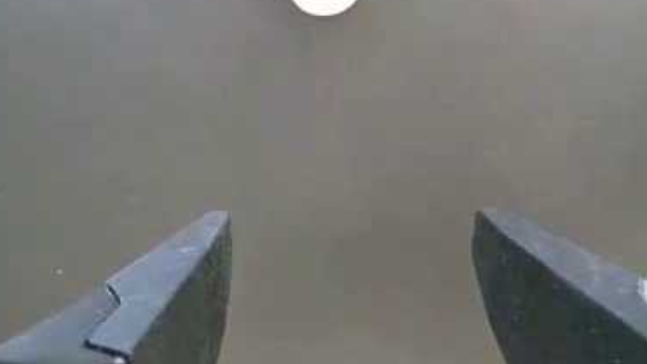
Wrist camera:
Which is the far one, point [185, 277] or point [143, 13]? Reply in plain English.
Point [143, 13] sits farther back.
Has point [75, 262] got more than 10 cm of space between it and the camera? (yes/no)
yes
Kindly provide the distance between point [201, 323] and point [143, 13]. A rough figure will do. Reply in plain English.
Close to 21 cm.
